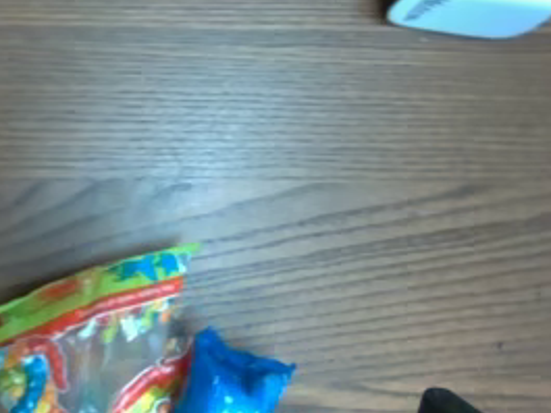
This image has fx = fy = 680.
- the spot at (508,198) distance from lens: 45.4 centimetres
- the spot at (537,281) distance from lens: 45.9 centimetres
- the spot at (227,135) distance from lens: 40.2 centimetres
- the spot at (267,239) distance from lens: 40.8 centimetres
- the spot at (339,295) distance from lens: 42.0 centimetres
- the spot at (84,320) distance from lens: 32.1 centimetres
